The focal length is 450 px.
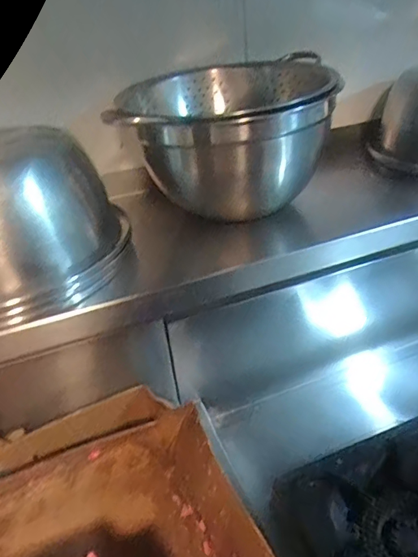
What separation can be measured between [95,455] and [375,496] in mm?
449

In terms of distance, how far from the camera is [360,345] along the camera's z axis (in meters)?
1.061

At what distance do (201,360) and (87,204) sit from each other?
438 mm

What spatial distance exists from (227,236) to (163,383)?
1.197 ft

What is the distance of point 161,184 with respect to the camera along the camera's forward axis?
569 millimetres

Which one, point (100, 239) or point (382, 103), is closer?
point (100, 239)

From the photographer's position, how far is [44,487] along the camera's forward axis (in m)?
0.707

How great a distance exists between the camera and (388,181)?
2.274ft

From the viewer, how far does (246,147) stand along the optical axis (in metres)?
0.508

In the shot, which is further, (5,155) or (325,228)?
(325,228)

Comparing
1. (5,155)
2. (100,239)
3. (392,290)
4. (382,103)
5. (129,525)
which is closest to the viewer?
(5,155)

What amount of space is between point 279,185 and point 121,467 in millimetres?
502

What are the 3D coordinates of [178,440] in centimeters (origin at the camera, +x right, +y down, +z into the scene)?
(-4.8, 25.7, 70.6)

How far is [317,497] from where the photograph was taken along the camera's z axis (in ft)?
2.254

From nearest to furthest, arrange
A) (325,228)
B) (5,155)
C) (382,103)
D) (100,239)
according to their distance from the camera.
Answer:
(5,155), (100,239), (382,103), (325,228)

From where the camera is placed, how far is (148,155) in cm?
54.5

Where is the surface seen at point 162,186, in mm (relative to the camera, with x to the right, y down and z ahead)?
(-59, -118, 569)

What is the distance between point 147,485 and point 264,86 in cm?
62.3

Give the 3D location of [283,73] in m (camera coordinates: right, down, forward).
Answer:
(0.103, -0.285, 0.619)

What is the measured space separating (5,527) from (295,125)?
2.277ft

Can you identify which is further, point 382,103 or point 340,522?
point 382,103

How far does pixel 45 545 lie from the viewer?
645 mm

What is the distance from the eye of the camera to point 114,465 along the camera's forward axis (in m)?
0.719
